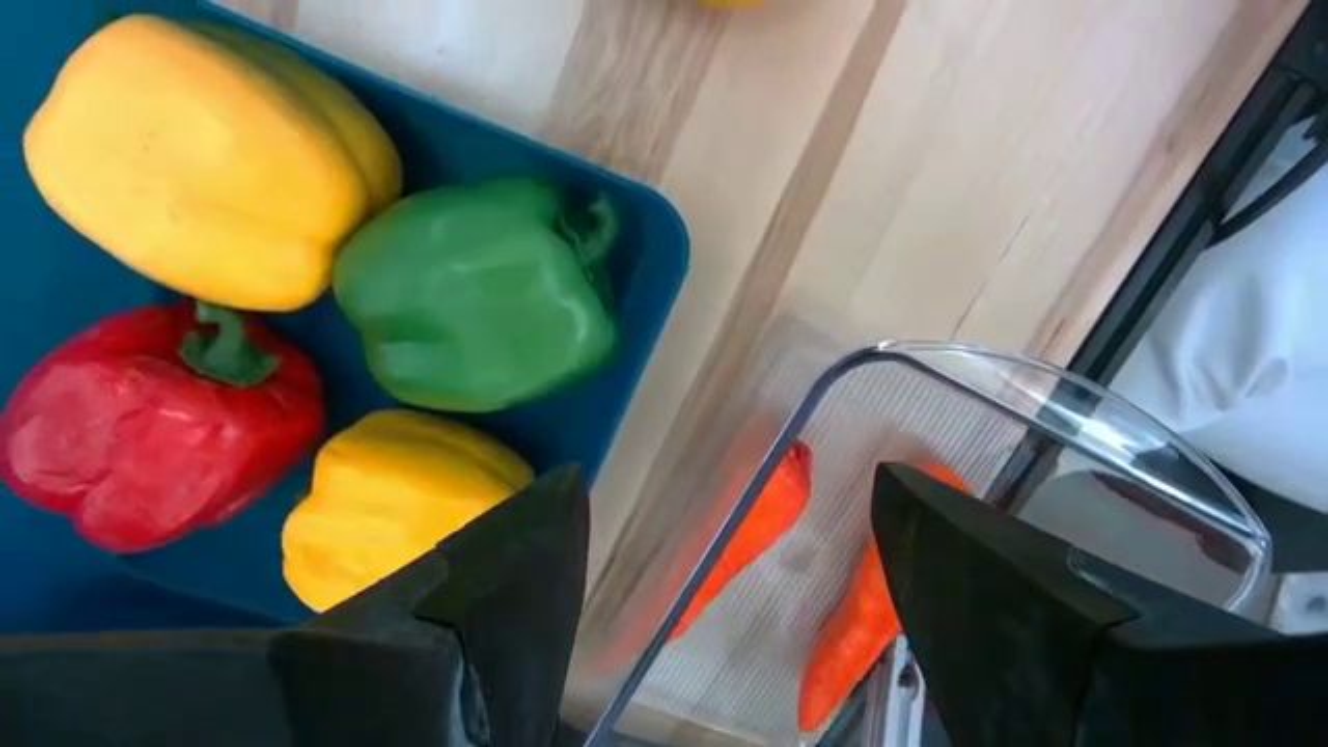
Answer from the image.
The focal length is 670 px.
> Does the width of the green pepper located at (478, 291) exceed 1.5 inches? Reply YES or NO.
YES
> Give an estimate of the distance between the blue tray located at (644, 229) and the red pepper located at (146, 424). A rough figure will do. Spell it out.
Six inches
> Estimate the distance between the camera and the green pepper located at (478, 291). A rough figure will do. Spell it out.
Eight inches
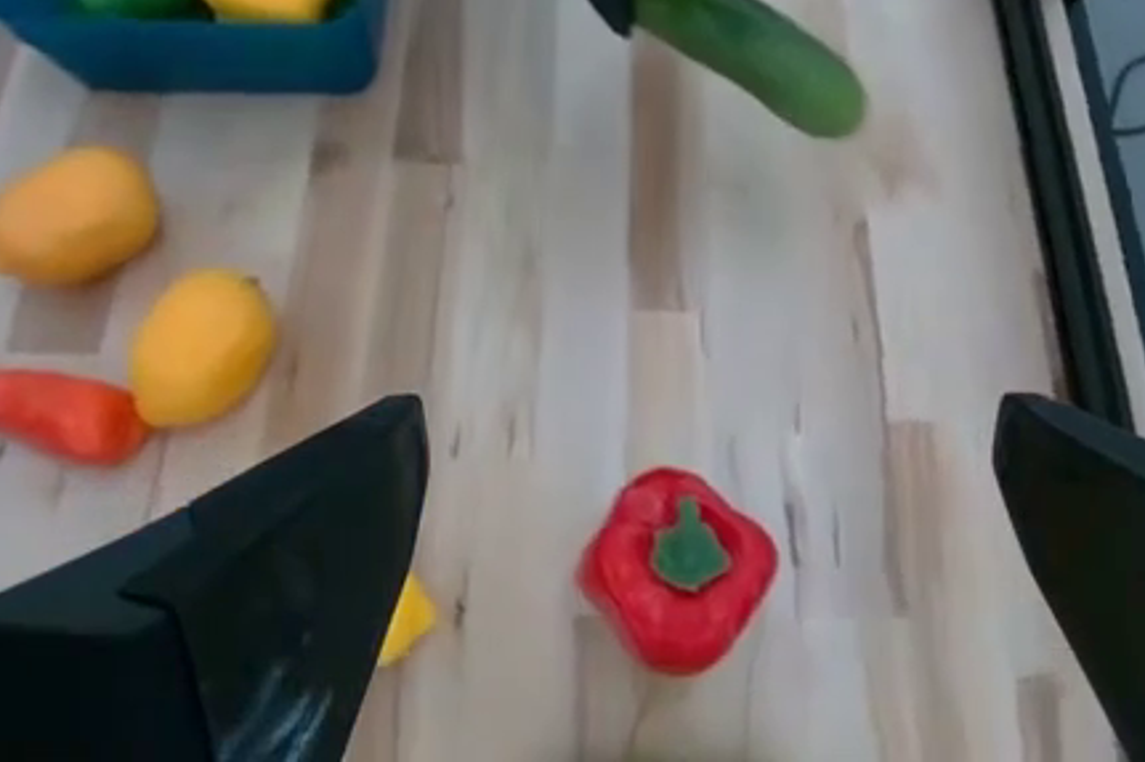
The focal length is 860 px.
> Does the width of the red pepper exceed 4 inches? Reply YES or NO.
NO
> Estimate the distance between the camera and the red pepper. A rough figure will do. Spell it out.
Thirteen inches
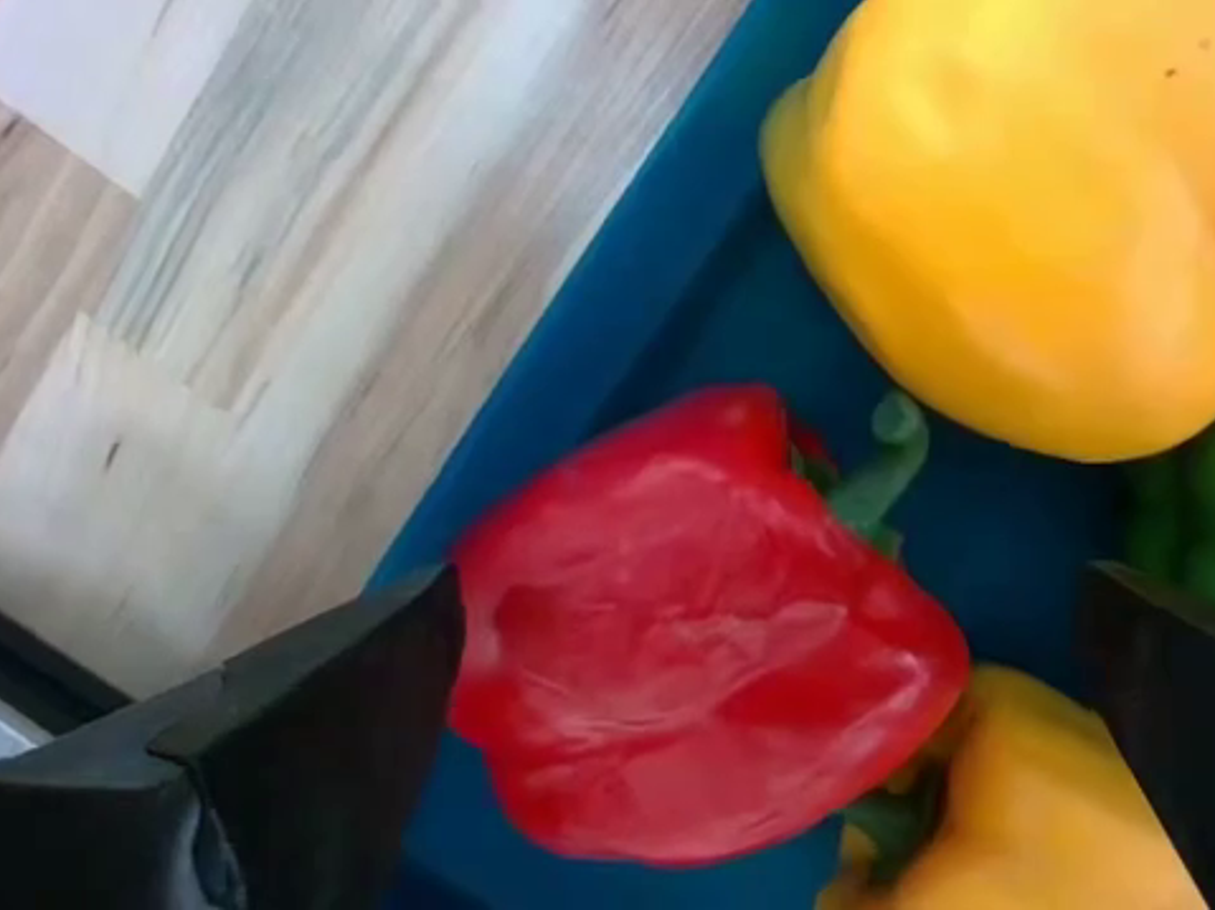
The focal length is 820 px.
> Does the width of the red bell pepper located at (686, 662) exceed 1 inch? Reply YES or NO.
YES
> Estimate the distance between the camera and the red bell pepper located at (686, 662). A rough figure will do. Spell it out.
Five inches
